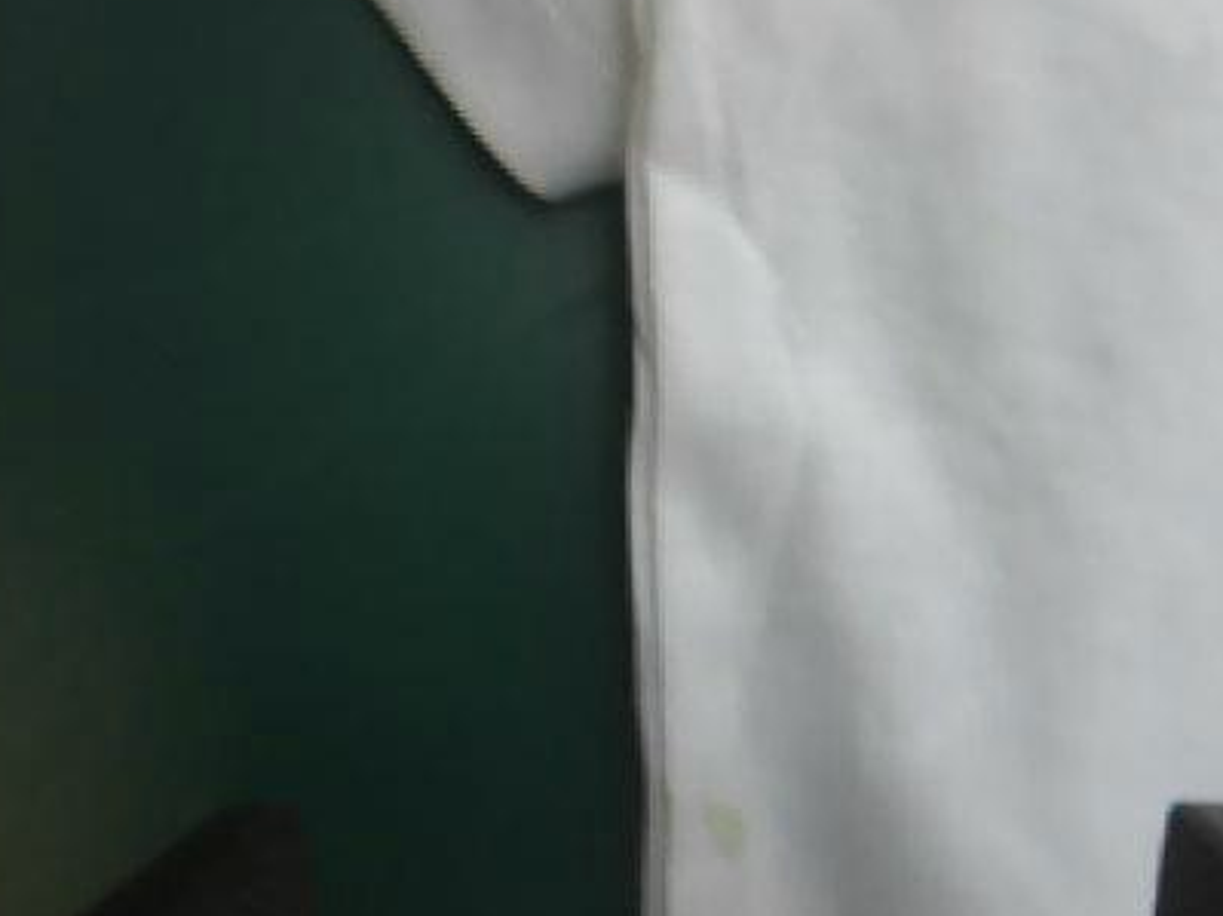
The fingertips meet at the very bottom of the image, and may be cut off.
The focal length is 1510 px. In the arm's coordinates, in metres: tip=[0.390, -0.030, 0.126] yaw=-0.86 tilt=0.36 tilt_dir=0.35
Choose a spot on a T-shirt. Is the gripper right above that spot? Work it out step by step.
T-shirt: pixel (1019, 473)
Spot straight below the gripper: (690, 793)
Error right in the picture ≈ 0.039 m
Error up in the picture ≈ 0.034 m
Picture right, in the arm's axes = (cos(yaw), sin(yaw)) = (cos(-0.86), sin(-0.86)) = (0.652, -0.758)
Picture up, in the arm's axes = (-sin(yaw), cos(yaw)) = (0.758, 0.652)
Move = error right · picture right + error up · picture up = 0.039 · (0.652, -0.758) + 0.034 · (0.758, 0.652) = (0.051, -0.007) m
Target = tip + move = (0.390, -0.030) + (0.051, -0.007) = (0.441, -0.037) m
Distance to move = √(0.051² + (-0.007)²) = 0.051 m
Lined up (within 0.02 m)? 0.051 ≥ 0.02, so no
